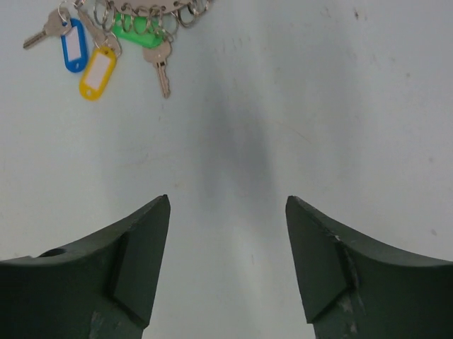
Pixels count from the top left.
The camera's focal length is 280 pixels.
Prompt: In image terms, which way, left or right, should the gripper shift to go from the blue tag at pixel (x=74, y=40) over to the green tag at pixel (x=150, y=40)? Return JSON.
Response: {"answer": "right"}

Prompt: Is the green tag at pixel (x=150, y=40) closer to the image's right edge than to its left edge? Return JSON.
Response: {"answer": "no"}

